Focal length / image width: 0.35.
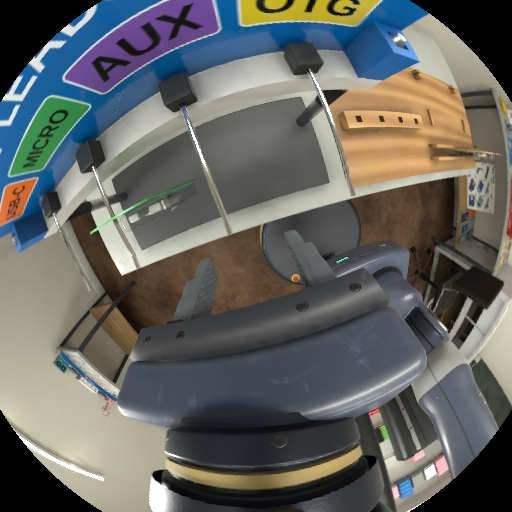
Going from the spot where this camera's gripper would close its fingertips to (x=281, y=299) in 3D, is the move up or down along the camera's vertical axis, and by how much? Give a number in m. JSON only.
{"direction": "down", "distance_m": 0.018}

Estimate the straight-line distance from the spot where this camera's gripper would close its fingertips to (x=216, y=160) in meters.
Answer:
0.168

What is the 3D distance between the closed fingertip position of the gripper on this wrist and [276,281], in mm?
1179

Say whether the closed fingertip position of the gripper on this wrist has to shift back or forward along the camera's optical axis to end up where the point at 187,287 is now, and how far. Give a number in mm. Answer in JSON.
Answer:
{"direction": "back", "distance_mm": 35}

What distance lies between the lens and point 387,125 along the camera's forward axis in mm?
189

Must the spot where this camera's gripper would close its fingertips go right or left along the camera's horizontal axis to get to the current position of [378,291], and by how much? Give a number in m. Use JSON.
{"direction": "right", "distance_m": 0.048}

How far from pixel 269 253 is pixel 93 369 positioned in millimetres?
1284

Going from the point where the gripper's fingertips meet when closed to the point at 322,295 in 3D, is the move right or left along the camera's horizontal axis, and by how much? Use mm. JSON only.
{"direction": "right", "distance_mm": 30}

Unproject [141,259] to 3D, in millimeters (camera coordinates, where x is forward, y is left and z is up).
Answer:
(314, 232, -7)

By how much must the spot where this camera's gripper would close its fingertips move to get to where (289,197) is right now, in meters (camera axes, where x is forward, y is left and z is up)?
(0.121, -0.060, 0.093)

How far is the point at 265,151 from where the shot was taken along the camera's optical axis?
231 millimetres

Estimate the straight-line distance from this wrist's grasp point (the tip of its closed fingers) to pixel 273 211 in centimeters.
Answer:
15.2

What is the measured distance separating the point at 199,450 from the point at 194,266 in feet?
4.244

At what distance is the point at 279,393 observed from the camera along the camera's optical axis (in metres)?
0.036

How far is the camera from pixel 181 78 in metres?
0.053

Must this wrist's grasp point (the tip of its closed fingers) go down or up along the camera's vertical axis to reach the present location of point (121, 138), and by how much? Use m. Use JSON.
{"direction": "up", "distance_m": 0.073}

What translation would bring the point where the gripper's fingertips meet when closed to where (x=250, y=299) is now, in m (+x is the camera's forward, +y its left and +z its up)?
(1.216, 0.037, -0.340)

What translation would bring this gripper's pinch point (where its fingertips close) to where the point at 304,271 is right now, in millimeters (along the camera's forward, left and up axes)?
(-60, -32, -10)

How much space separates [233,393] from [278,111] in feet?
0.994

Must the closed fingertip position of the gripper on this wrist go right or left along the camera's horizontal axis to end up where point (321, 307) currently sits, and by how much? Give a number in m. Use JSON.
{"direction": "right", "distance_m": 0.028}
